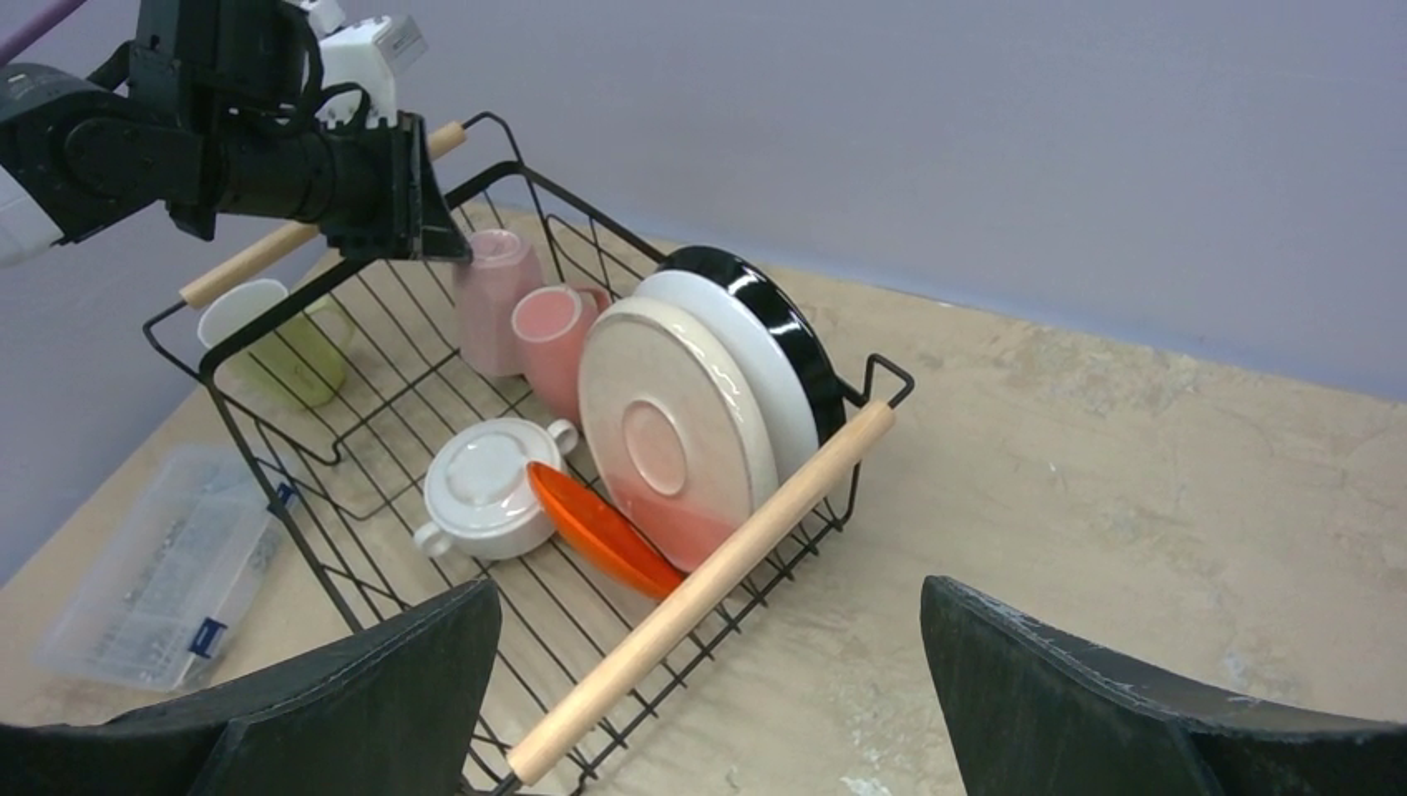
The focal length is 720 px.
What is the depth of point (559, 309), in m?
0.561
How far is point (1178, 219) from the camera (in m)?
0.528
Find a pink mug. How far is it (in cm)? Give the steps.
Location: (559, 310)
Opposite edges: (539, 396), (567, 285)
Apparent span = √((567 − 539)² + (396 − 285)²) = 114 px
Actual span ≈ 9.4 cm
Distance = focal length × actual span / apparent span = 720 × 9.4 / 114 = 59.4 cm
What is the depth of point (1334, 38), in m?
0.407
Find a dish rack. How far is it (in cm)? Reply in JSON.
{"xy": [349, 448], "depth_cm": 67.2}
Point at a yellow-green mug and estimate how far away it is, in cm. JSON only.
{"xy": [291, 364], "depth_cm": 64.9}
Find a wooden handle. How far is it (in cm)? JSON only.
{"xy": [681, 612], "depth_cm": 34.0}
